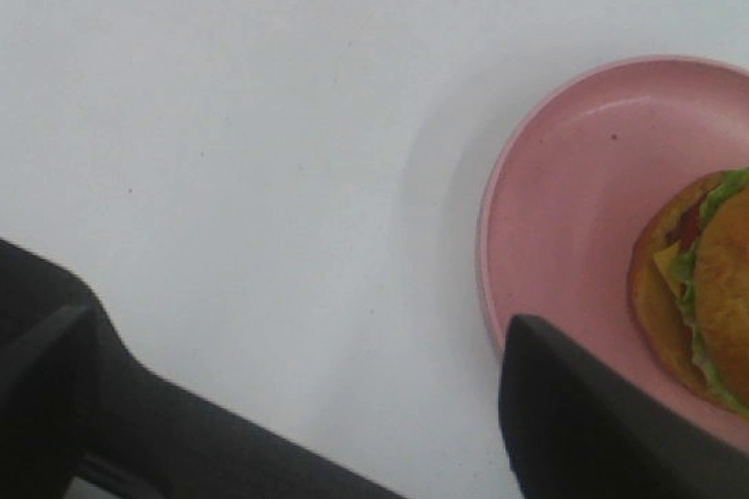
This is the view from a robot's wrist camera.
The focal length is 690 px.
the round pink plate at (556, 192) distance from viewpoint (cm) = 33
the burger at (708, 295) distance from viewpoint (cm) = 26
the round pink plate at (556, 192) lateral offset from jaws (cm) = 12 right
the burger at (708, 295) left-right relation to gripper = right
